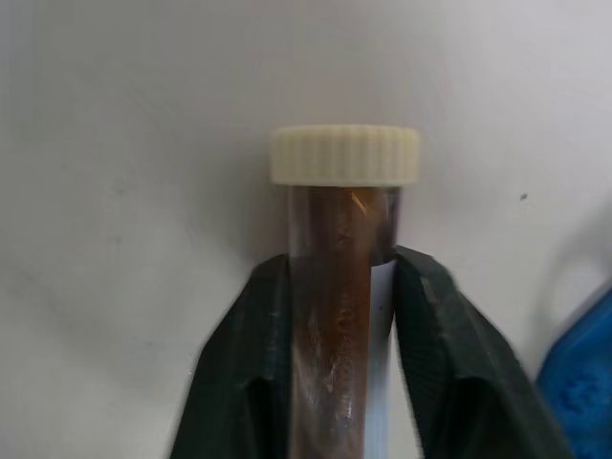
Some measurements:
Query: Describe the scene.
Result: A clear tube with brown contents and a cream ridged cap is between two dark gripper fingers. The surface behind it is pale grey with a few small specks. Part of a shiny blue object shows at the right edge.
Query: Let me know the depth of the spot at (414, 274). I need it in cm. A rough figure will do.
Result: 8
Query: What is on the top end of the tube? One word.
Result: Cap
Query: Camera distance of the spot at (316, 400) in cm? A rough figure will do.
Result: 9
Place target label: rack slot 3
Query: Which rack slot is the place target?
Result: The place target is rack slot 3.
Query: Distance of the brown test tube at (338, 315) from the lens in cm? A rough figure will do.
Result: 8
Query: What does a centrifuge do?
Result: Spins samples to separate them
